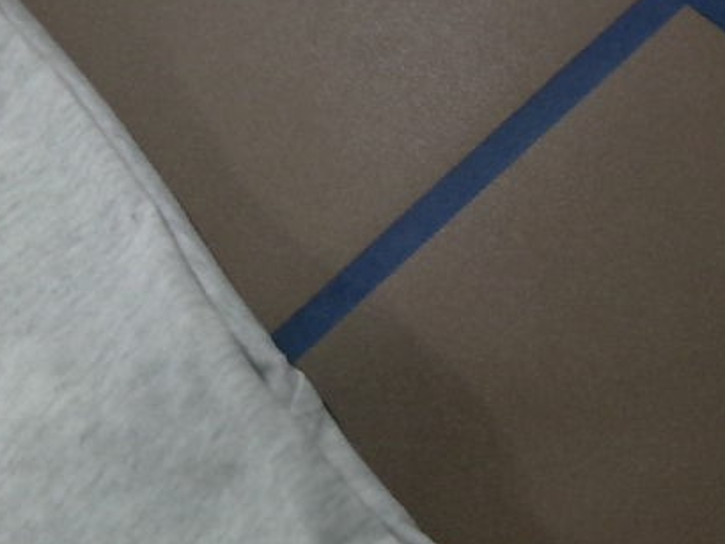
Question: Depth of the spot at (162, 23) from the viewer in inches? Just the number.
Answer: 10.2

Question: Given the spot at (153, 217) and the spot at (706, 426), return the one closer to the camera.
Answer: spot at (706, 426)

Question: Compute the depth of the spot at (495, 13) in camera coordinates. (Unit: inches) Just the number.
Answer: 8.7

Question: Compute the norm of the vector from the spot at (584, 77) to the spot at (153, 217). (Unit: inches) Just the number.
Answer: 4.8

Question: Roughly how far is the spot at (706, 426) from the spot at (495, 13) in the actual scene in inches? Just the number.
Answer: 4.8

Question: In this image, is the spot at (181, 293) over 11 inches away from the camera? Answer yes or no.
Answer: No.

